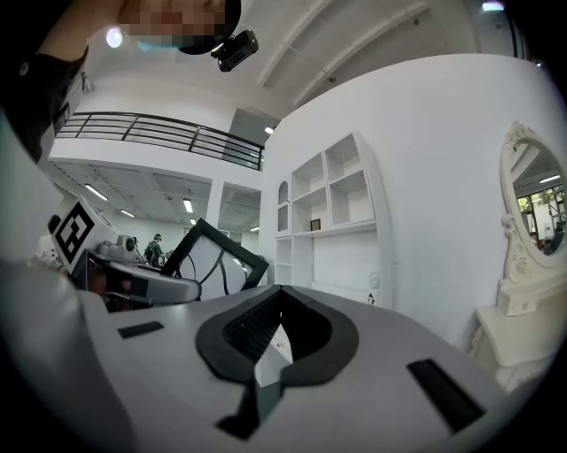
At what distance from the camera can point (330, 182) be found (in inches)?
34.48

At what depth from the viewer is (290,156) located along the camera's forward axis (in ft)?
6.211

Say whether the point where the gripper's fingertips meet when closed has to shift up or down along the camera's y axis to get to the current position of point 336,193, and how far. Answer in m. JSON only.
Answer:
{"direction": "up", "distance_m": 0.260}

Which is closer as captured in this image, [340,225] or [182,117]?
[340,225]

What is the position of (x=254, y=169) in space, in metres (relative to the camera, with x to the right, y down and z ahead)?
(-0.636, -1.169, 2.802)

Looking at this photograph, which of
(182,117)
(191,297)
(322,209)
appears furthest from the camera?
(182,117)

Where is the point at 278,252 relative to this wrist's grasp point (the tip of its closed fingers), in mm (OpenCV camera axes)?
(-42, 253, 1211)

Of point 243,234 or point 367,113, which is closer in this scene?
point 367,113

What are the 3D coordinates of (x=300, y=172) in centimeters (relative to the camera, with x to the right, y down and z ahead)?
(17.1, -49.0, 127.3)

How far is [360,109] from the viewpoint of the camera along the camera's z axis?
0.921 m

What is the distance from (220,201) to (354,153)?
2117 mm

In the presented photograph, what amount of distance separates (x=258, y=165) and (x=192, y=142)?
152.7 cm

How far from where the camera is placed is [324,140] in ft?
4.286

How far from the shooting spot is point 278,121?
3.568 meters

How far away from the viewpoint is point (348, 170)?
1.015m

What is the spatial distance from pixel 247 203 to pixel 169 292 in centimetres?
369.3

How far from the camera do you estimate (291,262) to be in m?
1.096

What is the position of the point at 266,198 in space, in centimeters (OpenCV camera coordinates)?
(-31.6, -43.2, 240.1)

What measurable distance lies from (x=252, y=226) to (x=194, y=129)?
12.517 feet

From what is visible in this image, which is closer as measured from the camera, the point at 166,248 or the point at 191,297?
the point at 191,297

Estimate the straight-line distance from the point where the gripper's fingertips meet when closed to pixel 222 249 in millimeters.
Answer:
94

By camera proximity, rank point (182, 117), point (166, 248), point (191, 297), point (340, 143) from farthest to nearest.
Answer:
point (166, 248) > point (182, 117) > point (340, 143) > point (191, 297)

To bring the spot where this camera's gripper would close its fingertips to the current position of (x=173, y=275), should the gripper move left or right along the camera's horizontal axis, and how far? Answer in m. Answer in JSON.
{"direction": "left", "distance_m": 0.128}

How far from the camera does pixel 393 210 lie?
2.338ft

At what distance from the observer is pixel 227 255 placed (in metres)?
0.165

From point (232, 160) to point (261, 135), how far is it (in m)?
1.692

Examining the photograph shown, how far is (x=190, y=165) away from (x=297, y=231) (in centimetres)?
224.9
